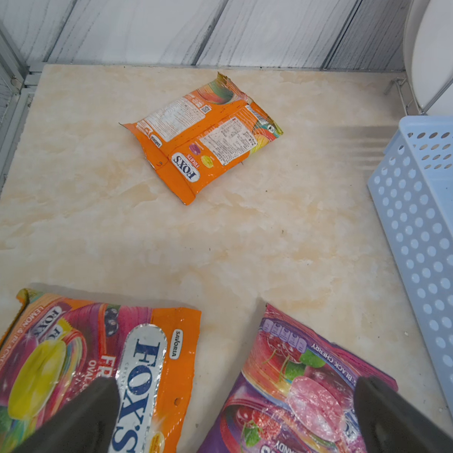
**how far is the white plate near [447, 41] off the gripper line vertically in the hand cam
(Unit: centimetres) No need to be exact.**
Up: 14 cm

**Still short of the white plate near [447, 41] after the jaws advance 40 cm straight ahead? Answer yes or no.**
No

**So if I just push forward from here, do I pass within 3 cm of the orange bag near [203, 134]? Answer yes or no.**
No

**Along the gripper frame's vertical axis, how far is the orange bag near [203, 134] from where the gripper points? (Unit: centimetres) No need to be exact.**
Up: 5 cm

